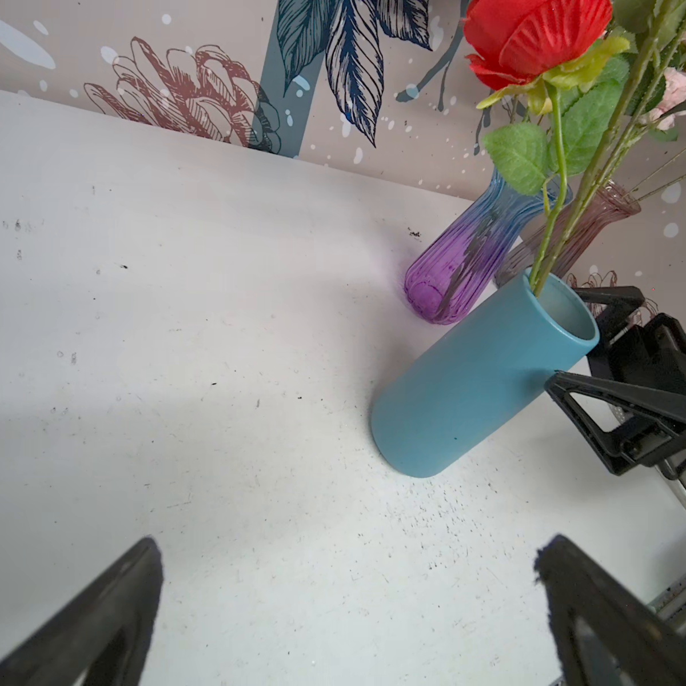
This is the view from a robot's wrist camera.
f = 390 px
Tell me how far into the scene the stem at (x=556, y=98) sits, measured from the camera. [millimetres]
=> 231
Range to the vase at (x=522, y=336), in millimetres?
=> 272
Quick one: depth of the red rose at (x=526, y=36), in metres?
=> 0.216
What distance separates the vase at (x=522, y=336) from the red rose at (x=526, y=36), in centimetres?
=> 16.9
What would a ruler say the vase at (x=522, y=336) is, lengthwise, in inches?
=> 8.7
